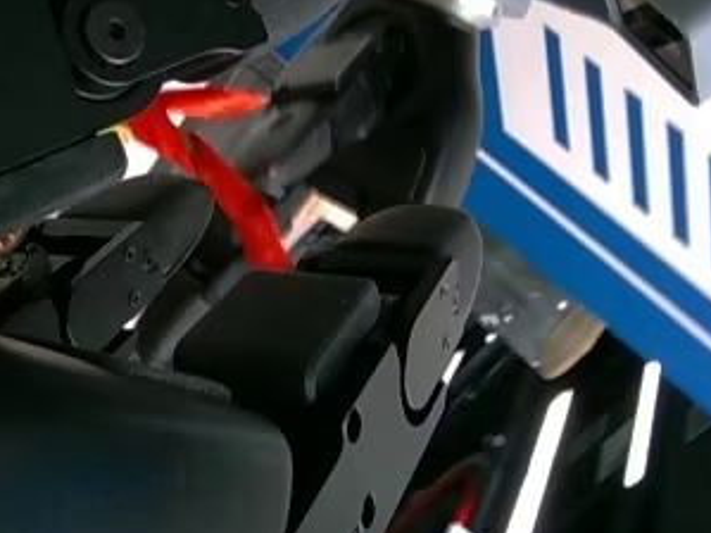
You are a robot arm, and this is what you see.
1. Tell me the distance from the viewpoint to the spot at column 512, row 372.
Close to 5108 mm.
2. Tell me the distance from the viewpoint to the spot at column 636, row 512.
Close to 4011 mm.
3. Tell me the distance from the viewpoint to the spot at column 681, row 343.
Close to 1276 mm.
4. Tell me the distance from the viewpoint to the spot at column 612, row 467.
Close to 4417 mm.
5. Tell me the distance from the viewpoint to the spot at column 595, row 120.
Close to 1230 mm.
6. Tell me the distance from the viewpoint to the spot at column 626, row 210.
Close to 1253 mm.
